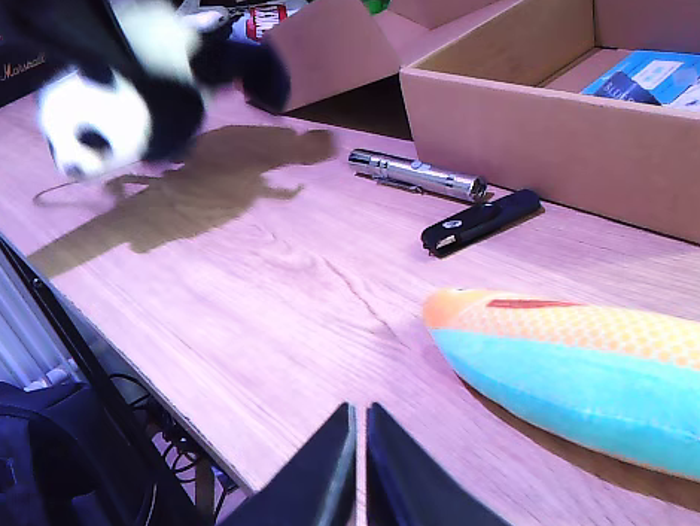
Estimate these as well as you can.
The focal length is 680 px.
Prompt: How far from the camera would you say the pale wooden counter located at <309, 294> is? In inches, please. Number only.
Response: 15.1

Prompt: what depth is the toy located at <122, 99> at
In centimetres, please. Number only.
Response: 41.8

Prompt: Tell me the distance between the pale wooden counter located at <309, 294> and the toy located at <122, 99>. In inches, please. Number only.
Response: 6.6

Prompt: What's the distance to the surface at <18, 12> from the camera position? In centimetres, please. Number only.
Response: 40.7

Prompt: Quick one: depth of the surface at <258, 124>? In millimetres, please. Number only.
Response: 615

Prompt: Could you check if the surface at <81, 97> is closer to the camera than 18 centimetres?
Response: No

